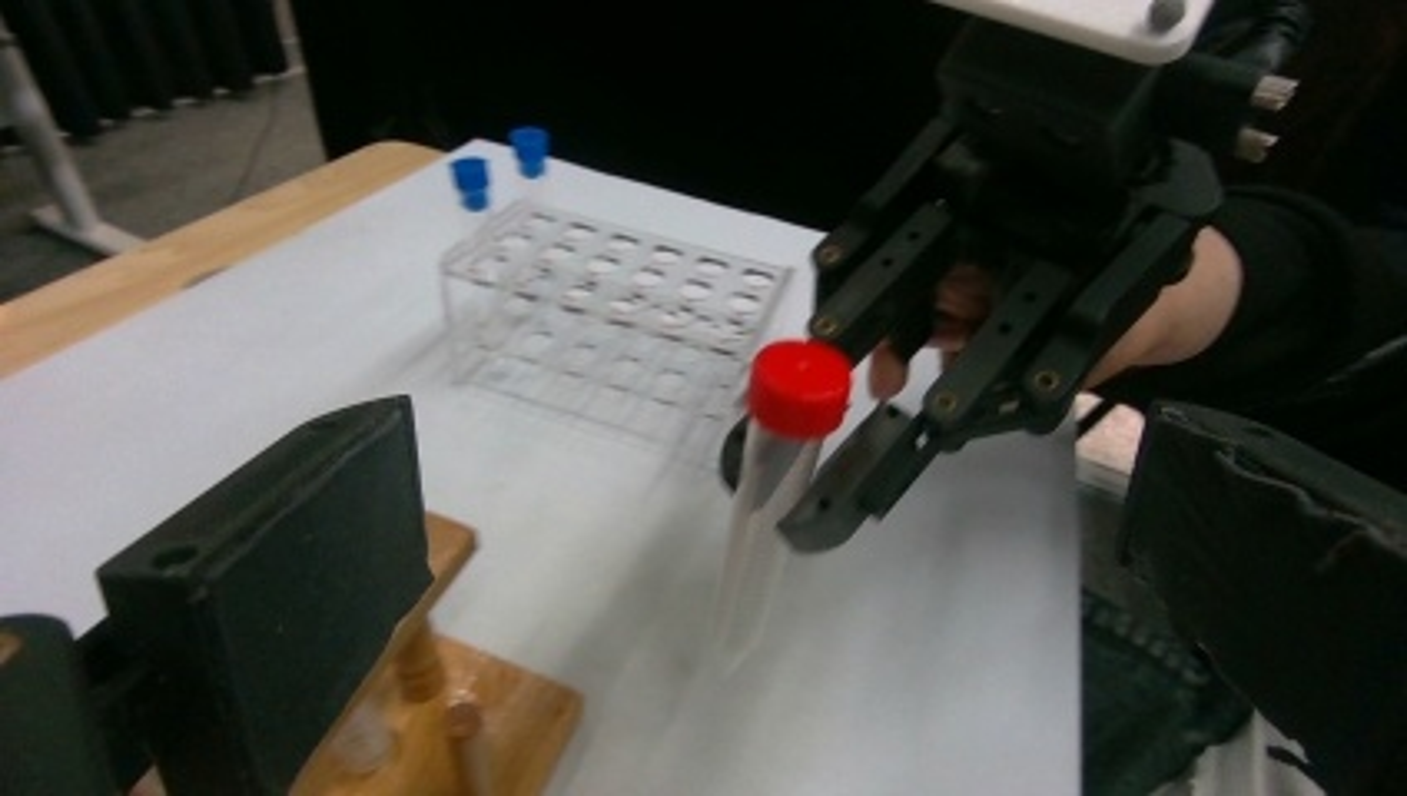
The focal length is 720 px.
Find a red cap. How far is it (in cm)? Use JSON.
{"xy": [798, 389], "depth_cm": 14.2}
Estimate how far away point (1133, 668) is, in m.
0.343
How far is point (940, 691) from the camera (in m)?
0.273
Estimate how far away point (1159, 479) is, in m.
0.079
